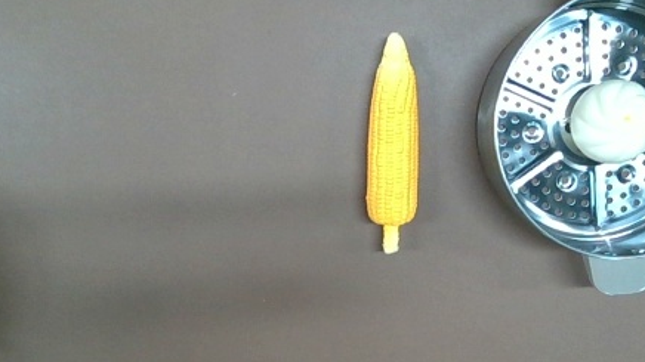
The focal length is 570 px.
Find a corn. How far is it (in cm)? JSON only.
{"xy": [391, 151], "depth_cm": 53.5}
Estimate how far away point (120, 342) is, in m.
0.620
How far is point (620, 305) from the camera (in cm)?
60.1
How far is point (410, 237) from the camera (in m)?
0.593
